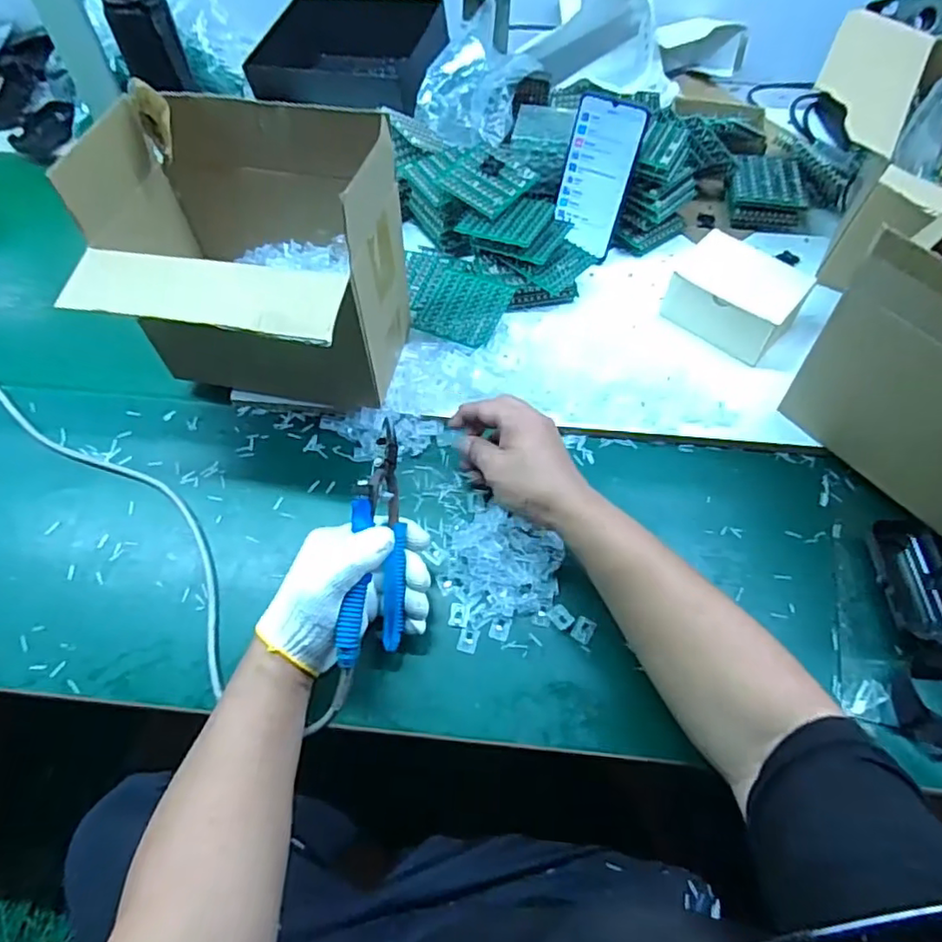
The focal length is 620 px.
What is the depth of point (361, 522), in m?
0.466
